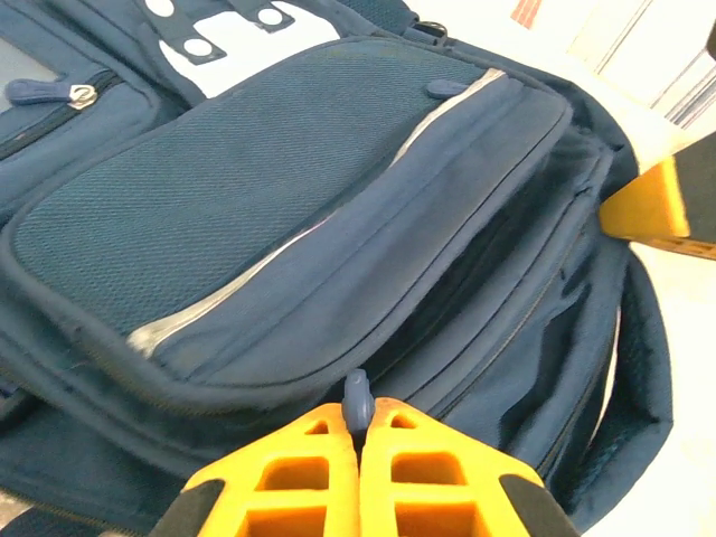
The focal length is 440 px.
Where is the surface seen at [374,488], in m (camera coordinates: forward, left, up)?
(0.061, -0.003, -0.031)

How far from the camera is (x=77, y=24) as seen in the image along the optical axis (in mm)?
247

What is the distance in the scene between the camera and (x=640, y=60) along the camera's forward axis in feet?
1.523

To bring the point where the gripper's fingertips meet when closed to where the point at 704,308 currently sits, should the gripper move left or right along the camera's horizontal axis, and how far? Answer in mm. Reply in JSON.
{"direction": "right", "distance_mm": 242}

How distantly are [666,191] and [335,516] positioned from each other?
0.600 feet

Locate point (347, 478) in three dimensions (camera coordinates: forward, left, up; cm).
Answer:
(6.4, 0.1, -3.1)

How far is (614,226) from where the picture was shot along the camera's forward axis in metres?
0.189

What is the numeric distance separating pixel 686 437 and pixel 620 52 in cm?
41.4

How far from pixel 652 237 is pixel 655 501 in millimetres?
144

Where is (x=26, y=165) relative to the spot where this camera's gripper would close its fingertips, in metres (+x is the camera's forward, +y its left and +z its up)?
(0.095, 0.144, 0.079)

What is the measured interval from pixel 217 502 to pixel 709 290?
0.375 metres

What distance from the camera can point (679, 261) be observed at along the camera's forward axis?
323 millimetres

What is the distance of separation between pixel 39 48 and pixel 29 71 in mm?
17

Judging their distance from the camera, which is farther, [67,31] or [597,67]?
[597,67]

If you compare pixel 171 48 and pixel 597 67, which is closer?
pixel 171 48

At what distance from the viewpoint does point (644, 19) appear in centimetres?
44.5

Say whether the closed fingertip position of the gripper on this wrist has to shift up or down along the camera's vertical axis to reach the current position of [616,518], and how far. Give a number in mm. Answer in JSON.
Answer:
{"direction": "down", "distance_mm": 89}

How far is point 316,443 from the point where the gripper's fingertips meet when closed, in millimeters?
21

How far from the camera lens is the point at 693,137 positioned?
1.512 ft

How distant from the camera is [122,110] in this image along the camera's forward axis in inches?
8.49

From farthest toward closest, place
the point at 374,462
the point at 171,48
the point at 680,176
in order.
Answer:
the point at 171,48 > the point at 680,176 > the point at 374,462

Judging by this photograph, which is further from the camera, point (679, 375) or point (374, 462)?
point (679, 375)

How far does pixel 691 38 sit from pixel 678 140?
104 millimetres

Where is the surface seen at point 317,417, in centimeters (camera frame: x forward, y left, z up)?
(8.3, 0.7, -2.8)

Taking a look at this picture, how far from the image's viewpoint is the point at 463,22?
458 millimetres

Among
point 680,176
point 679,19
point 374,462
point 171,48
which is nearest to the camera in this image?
point 374,462

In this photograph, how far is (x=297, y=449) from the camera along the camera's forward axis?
0.073 meters
